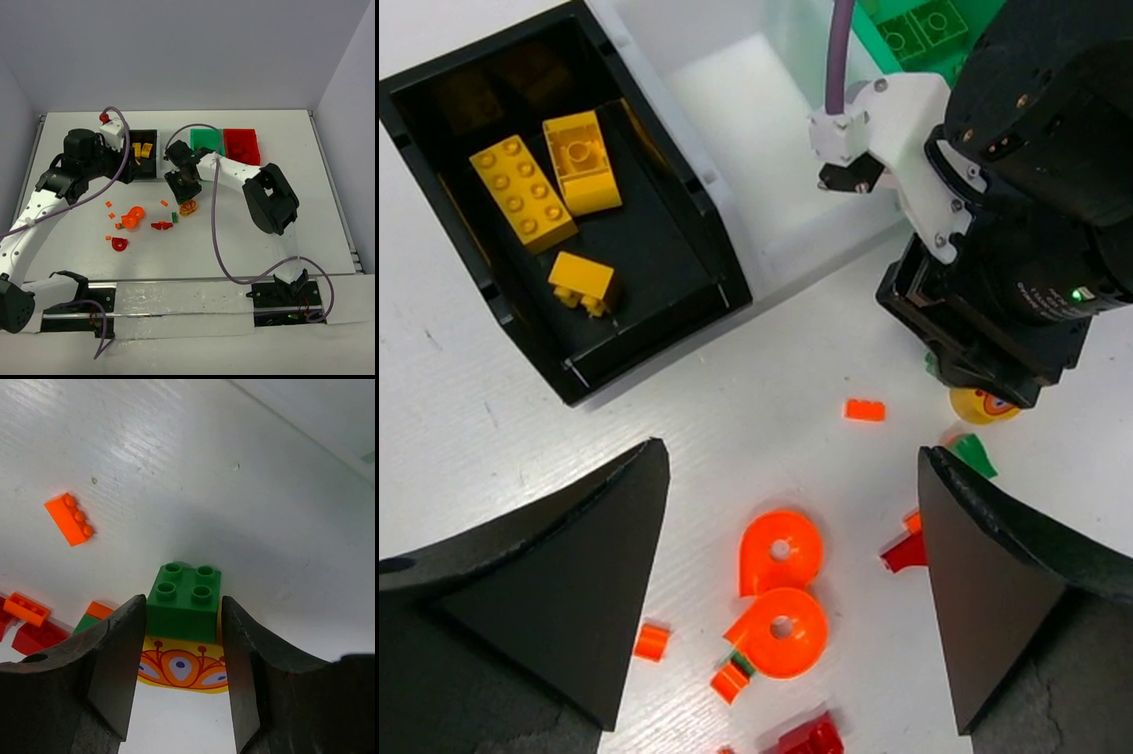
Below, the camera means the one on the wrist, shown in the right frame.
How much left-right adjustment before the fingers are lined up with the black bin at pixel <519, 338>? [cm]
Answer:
Left by 14.0 centimetres
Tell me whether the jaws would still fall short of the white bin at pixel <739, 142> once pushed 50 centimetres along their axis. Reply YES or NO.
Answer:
NO
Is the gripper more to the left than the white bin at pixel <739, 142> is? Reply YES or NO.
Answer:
NO
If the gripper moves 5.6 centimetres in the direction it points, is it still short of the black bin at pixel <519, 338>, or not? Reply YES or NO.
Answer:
YES
